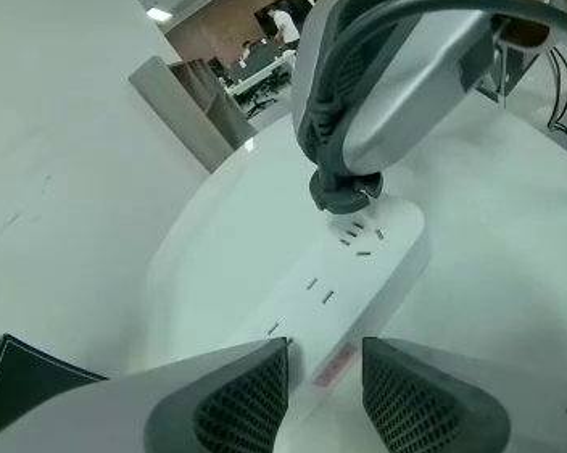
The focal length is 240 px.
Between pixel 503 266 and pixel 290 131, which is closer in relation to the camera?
pixel 503 266

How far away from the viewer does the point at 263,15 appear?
388.8 centimetres

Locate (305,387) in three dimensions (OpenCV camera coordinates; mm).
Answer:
(9, 81, 109)

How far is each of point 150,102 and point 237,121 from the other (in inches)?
31.83

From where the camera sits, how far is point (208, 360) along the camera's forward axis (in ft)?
0.293

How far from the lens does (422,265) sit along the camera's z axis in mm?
127

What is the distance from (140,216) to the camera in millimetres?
539

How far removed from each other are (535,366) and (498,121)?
207 millimetres

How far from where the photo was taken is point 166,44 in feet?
4.616

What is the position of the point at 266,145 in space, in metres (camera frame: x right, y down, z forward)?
(-0.028, -0.125, 0.372)

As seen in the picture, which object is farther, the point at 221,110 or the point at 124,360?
the point at 221,110

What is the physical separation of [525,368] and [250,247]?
0.220 m

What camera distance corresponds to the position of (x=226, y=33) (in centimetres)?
413.3

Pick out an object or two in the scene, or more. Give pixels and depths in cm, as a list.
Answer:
- rigid plug [348,189]: 10.4 cm
- power strip [358,266]: 12.1 cm

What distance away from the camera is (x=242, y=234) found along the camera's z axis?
25.3 centimetres

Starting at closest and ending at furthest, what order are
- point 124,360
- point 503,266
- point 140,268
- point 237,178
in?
point 503,266
point 124,360
point 237,178
point 140,268

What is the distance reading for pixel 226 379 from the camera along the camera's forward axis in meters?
0.075

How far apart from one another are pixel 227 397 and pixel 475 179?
198 mm
